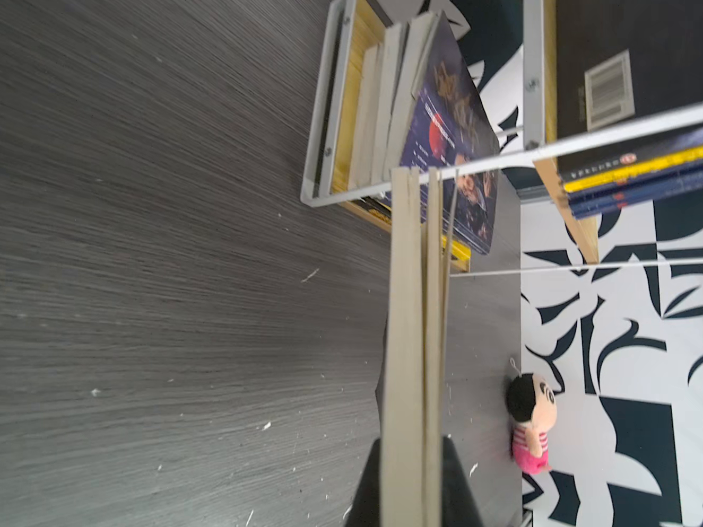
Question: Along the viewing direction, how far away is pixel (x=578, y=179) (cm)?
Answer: 21.0

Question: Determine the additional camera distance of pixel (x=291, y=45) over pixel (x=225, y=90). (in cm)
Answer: 5.1

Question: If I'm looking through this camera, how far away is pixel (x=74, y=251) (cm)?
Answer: 21.0

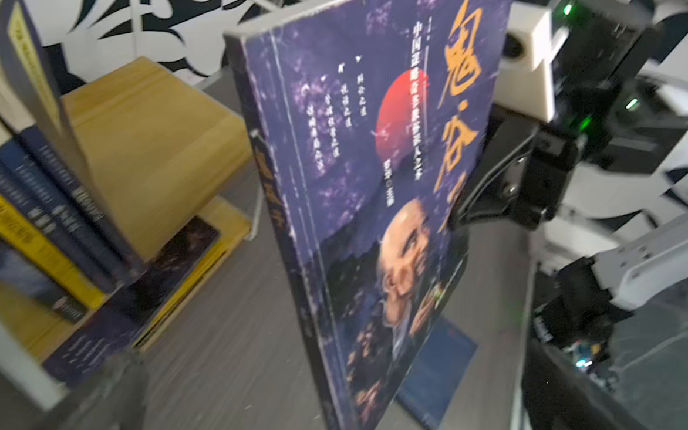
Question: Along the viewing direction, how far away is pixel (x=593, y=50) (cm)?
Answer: 27.0

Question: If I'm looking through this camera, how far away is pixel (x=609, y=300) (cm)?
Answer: 57.3

